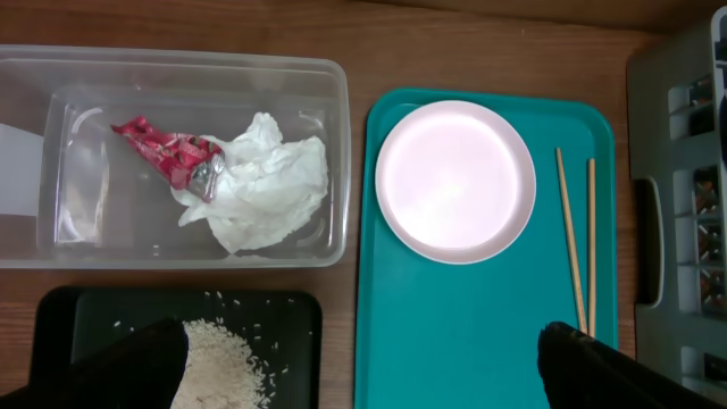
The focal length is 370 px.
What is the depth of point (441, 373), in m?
0.41
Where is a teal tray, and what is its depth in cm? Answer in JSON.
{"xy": [452, 319], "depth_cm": 42.1}
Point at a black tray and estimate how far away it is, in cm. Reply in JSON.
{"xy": [80, 311], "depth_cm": 38.4}
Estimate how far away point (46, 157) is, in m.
0.38
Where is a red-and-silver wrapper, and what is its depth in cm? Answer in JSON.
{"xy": [183, 155], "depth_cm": 35.7}
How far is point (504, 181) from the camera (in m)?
0.44
